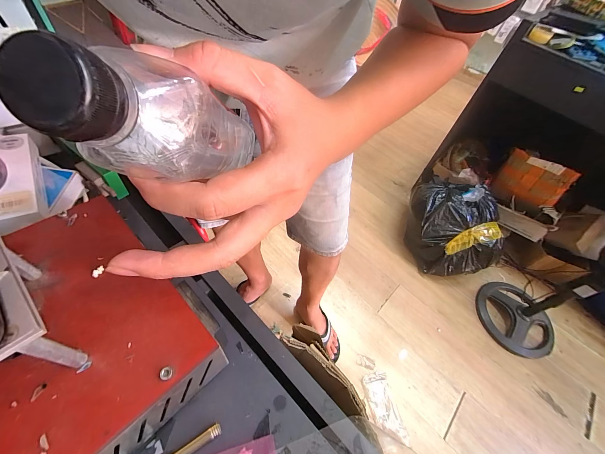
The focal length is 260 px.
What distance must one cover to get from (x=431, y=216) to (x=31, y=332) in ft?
4.041

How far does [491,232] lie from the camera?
110.5 cm

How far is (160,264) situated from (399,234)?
1.342 meters

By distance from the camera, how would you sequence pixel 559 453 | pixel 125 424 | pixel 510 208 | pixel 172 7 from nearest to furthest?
pixel 125 424
pixel 172 7
pixel 559 453
pixel 510 208

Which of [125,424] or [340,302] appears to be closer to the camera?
[125,424]

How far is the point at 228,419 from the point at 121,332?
111mm

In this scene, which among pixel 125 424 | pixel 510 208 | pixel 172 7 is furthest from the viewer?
pixel 510 208

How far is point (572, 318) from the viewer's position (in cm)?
113.1

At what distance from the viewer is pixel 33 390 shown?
0.135 m

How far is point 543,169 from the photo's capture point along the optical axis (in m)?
1.112

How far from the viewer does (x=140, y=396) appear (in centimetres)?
14.0

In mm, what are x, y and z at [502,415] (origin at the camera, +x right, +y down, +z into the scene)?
(700, 658, 902)

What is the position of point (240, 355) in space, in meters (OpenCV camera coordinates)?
(-0.055, 0.115, 0.231)

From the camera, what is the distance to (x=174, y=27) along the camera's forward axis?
215mm

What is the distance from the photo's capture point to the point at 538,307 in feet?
3.632

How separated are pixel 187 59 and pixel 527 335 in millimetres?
1455

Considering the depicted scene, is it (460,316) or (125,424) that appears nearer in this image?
(125,424)

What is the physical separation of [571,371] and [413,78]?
4.602 feet

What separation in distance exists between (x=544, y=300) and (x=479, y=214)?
45.8cm

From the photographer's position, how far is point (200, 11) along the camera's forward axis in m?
0.196

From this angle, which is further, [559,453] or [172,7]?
[559,453]

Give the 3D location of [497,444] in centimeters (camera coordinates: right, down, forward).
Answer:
(64.6, 71.7, 85.4)

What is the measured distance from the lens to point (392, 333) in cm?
104.0
